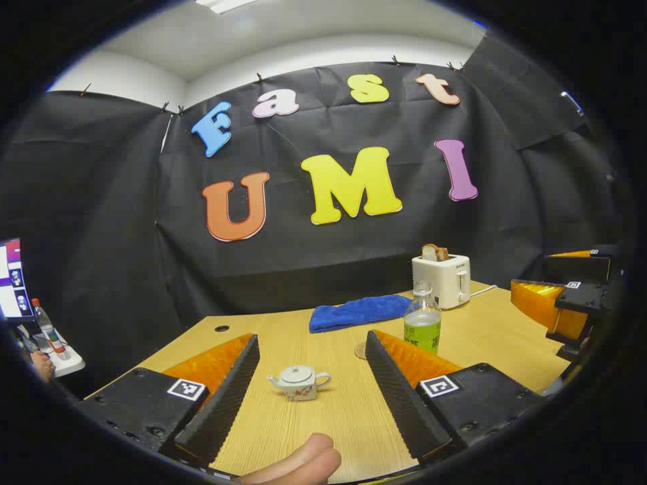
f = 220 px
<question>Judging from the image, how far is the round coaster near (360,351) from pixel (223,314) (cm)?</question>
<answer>64.4 cm</answer>
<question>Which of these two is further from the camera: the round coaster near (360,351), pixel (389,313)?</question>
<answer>Pixel (389,313)</answer>
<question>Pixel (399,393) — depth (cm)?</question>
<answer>6.9 cm</answer>
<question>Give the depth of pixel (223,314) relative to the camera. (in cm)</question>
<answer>79.0 cm</answer>
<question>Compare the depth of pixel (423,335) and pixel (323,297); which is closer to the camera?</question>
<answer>Pixel (423,335)</answer>
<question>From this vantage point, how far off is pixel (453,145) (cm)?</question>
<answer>70.1 cm</answer>
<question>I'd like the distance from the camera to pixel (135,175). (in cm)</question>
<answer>67.7 cm</answer>
